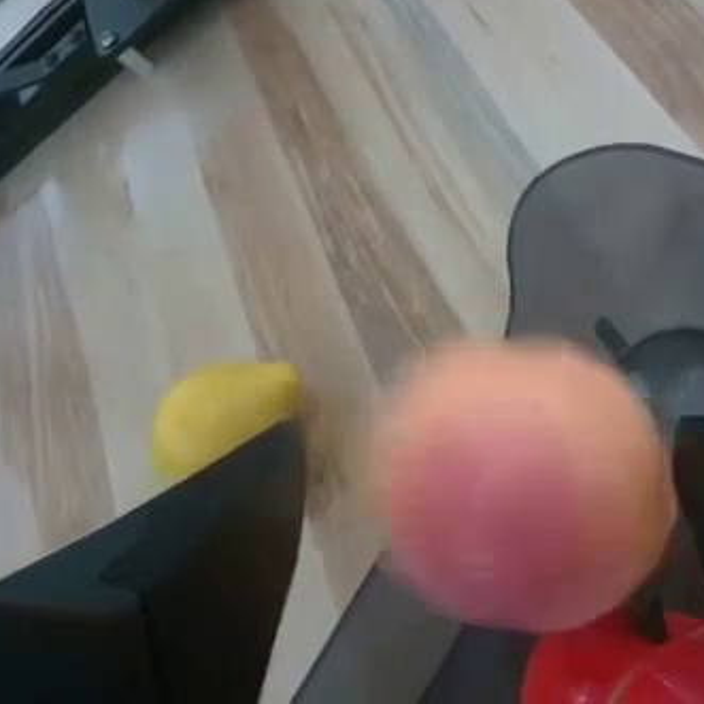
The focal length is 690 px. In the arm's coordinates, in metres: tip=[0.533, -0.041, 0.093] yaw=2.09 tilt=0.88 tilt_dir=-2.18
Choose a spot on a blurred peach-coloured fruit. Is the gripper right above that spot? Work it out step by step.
Blurred peach-coloured fruit: pixel (522, 479)
Spot straight below the gripper: (629, 519)
Gap right in the picture: about 0.012 m, after correcting for the viewing angle (in raw pixels, the point is left of the landing spot)
Gap up in the picture: about -0.011 m, after correcting for the viewing angle (in raw pixels, the point is above the landing spot)
Picture right, in the arm's axes = (cos(yaw), sin(yaw)) = (cos(2.09), sin(2.09)) = (-0.496, 0.868)
Picture up, in the arm's axes = (-sin(yaw), cos(yaw)) = (-0.868, -0.496)
Move = gap right * picture right + gap up * picture up = 0.012 * (-0.496, 0.868) + (-0.011) * (-0.868, -0.496) = (0.004, 0.016) m
Goal = tip + move = (0.533, -0.041) + (0.004, 0.016) = (0.537, -0.025) m
Length of the move = sqrt(0.004^2 + 0.016^2) = 0.016 m
Lined up (within 0.02 m)? 0.016 < 0.02, so yes
